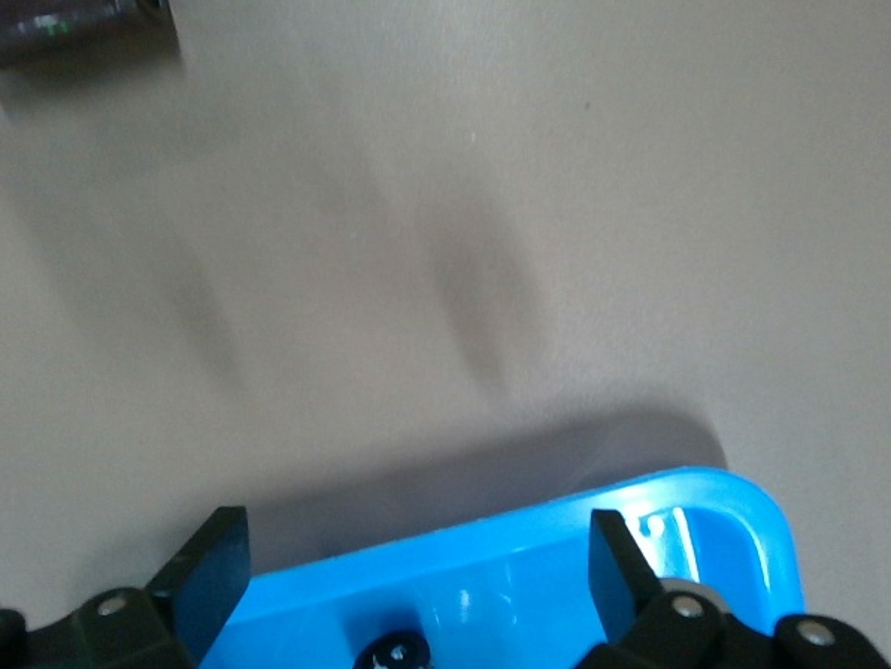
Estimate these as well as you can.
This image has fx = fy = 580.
### Distance between end-effector fingertips and the dark brown cylindrical capacitor at (38,5) (m)? Reply in plain English.
It measures 0.187 m.

